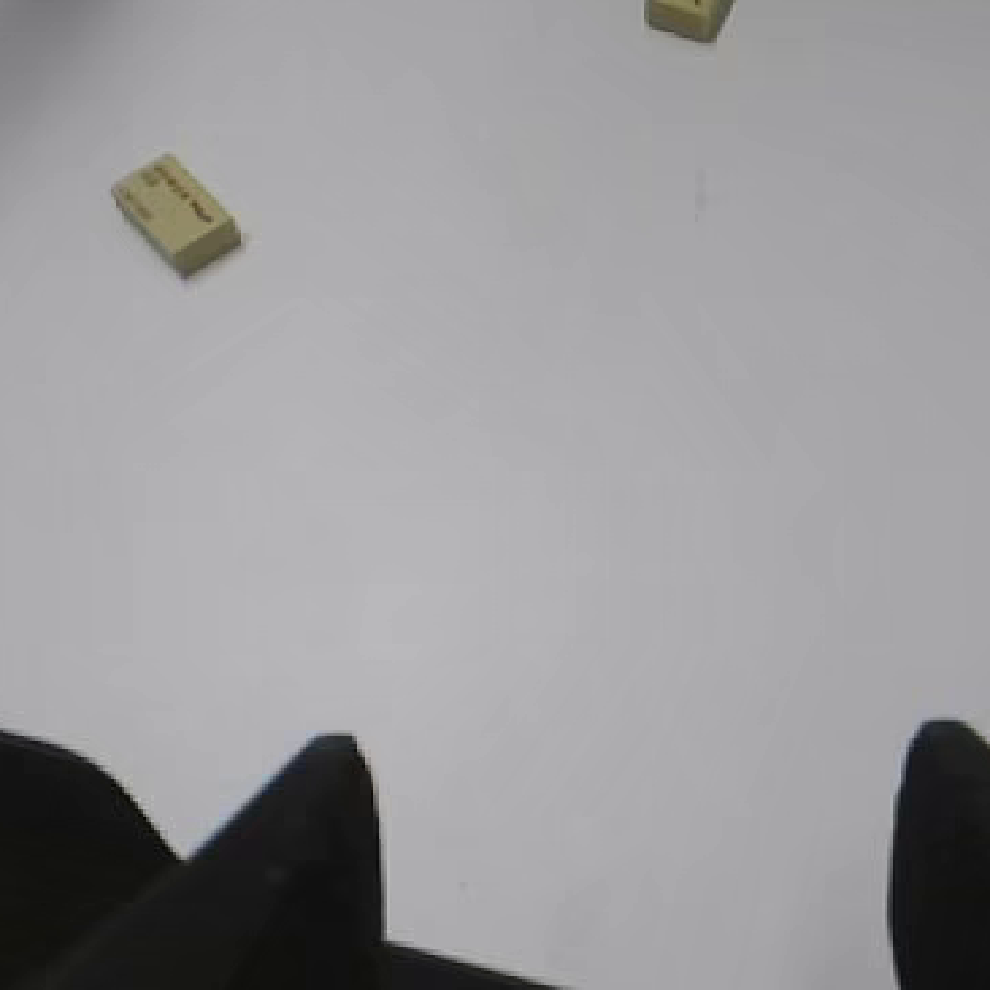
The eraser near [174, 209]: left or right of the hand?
left

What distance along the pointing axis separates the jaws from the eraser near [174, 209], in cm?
29 cm

